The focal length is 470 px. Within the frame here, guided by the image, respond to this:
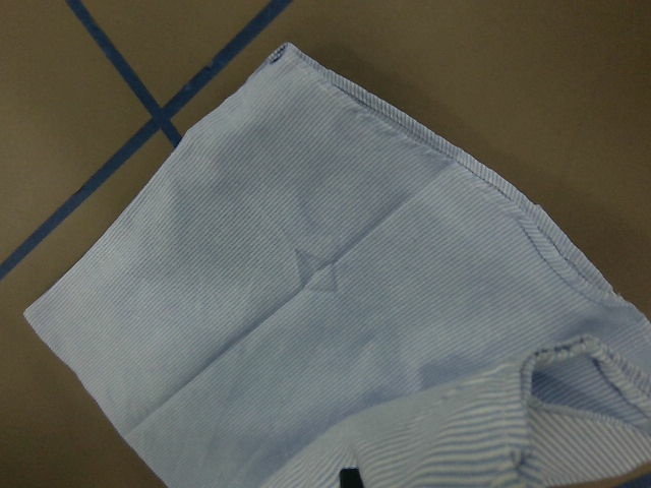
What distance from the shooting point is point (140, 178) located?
34.9 cm

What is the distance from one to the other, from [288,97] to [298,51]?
0.03 metres

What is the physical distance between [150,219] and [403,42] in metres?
0.21

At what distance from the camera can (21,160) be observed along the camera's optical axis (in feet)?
1.22

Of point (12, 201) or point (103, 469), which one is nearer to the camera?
point (12, 201)

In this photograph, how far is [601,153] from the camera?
0.907 ft

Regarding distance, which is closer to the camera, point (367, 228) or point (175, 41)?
point (367, 228)

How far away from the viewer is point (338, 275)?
30.6 centimetres

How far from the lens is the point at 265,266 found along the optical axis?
0.32 meters

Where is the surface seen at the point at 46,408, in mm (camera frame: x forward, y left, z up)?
(415, 248, -147)

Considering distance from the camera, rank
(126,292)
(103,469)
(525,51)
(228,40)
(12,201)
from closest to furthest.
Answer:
1. (525,51)
2. (228,40)
3. (126,292)
4. (12,201)
5. (103,469)

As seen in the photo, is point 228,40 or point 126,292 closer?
point 228,40

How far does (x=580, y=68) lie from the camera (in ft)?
0.89

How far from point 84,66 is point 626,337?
15.91 inches

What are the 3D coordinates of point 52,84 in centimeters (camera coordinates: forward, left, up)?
(35.4, 20.7, 11.9)

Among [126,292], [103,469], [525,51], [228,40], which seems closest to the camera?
[525,51]

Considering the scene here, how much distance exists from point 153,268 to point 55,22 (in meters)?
0.20

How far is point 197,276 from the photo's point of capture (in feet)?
1.09

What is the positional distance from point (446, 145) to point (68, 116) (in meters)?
0.28

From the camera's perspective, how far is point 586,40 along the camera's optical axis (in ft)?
0.88

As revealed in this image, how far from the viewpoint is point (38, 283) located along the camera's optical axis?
39.0cm

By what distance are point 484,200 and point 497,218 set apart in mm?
13

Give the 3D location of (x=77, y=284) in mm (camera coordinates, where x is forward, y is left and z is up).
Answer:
(365, 193, -32)
